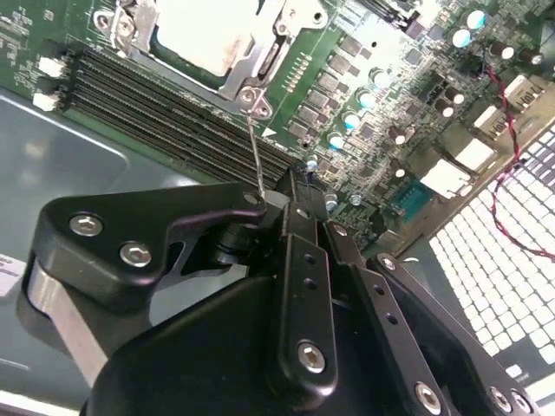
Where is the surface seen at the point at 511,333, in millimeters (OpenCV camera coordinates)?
(95, 51, 137)

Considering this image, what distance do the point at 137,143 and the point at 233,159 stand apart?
0.195 feet

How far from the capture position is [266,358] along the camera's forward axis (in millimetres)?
65

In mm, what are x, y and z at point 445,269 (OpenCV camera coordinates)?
(90, 33, 181)

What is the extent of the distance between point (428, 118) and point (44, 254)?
19.6 centimetres

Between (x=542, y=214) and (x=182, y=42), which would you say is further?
(x=182, y=42)

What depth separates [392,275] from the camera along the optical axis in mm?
109

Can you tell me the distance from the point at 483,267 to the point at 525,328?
0.035 m

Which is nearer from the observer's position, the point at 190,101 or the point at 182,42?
the point at 182,42

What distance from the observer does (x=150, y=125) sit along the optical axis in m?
0.204

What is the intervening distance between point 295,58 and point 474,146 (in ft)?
0.343

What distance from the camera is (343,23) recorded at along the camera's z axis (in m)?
0.172

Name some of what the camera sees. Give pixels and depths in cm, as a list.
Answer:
- thin locking lever (253, 143): 20.5 cm
- cpu cover (261, 65): 17.9 cm

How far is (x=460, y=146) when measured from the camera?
18.2 centimetres

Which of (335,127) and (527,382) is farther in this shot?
(335,127)

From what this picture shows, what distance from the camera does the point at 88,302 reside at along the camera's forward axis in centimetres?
6.7

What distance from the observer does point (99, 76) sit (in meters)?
0.187

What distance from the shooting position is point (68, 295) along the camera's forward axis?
2.61 inches
